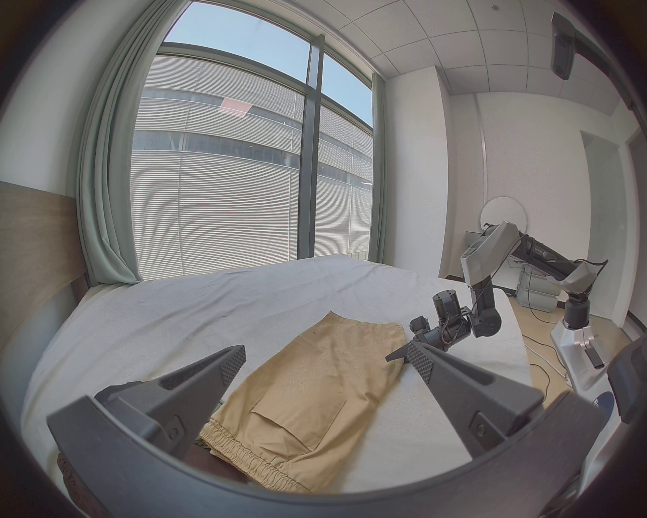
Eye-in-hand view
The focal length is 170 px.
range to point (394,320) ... 21.7 inches
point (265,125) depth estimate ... 46.6 inches
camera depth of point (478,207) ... 72.9 inches
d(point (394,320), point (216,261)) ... 46.0 inches
